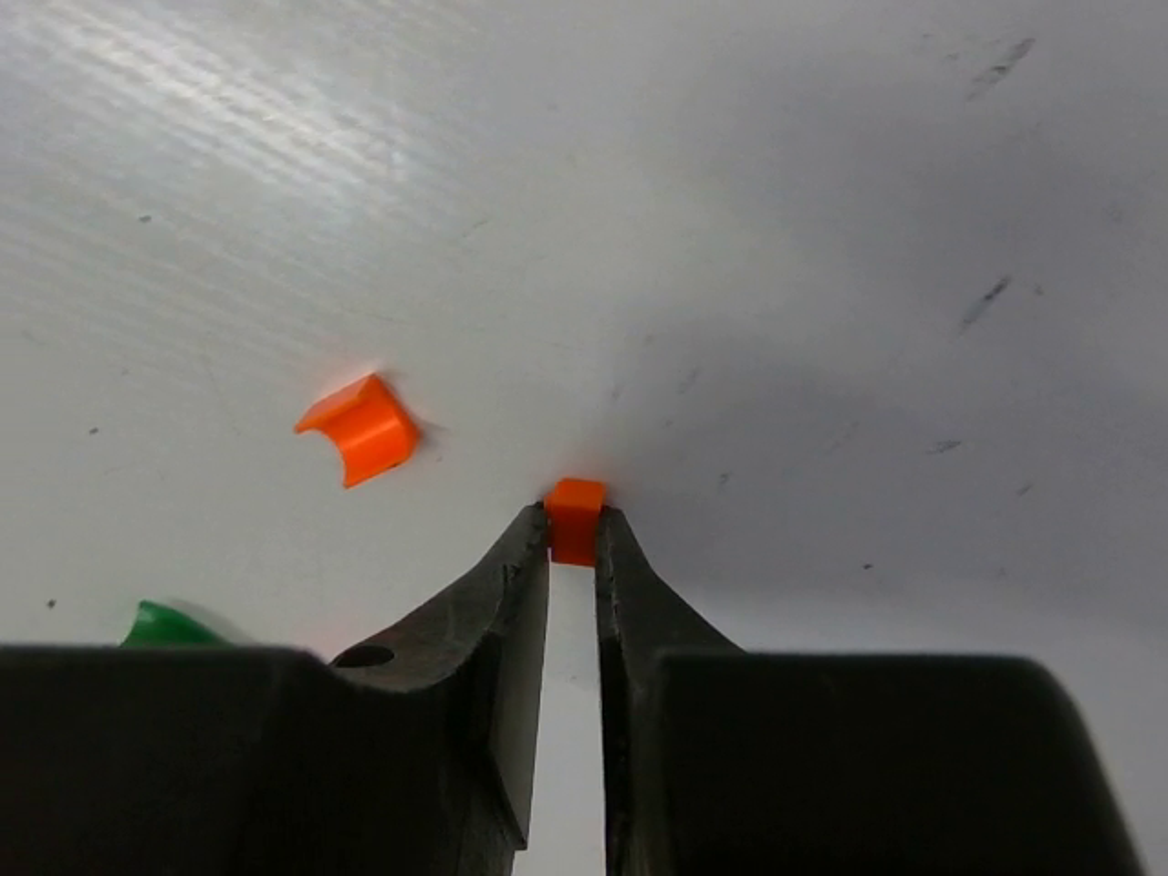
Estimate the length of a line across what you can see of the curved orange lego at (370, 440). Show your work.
Actual size ~ 1.9 cm
Opposite edges: (331, 392), (393, 468)
Size in pixels = sqrt((393 - 331)**2 + (468 - 392)**2) = 98 px
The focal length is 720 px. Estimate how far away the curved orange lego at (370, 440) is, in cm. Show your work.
Distance = focal length * actual size / size in pixels = 720 * 1.9 / 98 = 14.0 cm
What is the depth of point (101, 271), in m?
0.13
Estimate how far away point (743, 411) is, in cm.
13.4
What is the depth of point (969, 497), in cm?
14.1
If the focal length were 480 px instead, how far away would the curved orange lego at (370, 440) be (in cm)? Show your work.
Distance = focal length * actual size / size in pixels = 480 * 1.9 / 98 = 9.3 cm
